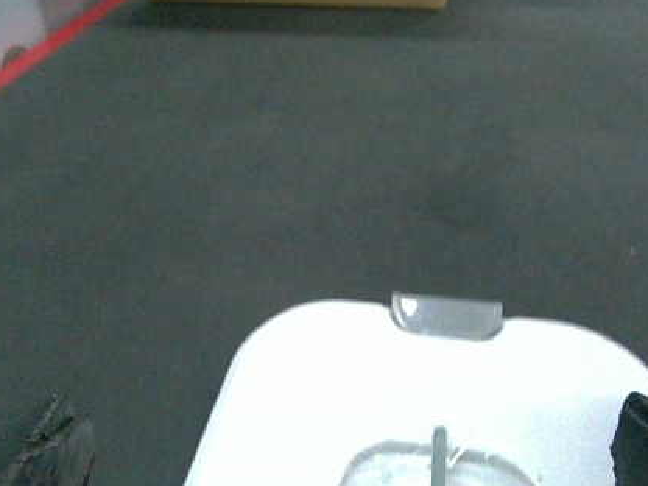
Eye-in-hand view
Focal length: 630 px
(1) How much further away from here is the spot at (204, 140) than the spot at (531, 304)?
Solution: approximately 202 mm
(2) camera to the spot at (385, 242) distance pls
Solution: approximately 465 mm
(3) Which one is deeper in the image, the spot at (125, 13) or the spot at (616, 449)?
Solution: the spot at (125, 13)
